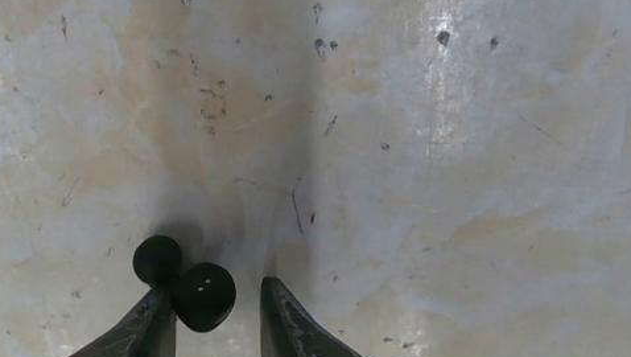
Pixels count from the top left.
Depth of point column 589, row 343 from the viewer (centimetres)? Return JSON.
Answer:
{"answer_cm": 16.0}
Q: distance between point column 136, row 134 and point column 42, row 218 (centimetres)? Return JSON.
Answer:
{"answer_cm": 3.6}
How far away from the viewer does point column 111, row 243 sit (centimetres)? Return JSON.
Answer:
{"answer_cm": 14.2}
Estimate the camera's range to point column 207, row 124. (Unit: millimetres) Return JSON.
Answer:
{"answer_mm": 129}
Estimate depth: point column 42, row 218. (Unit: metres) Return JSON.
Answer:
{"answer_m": 0.138}
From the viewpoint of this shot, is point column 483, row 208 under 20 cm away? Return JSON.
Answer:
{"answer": true}
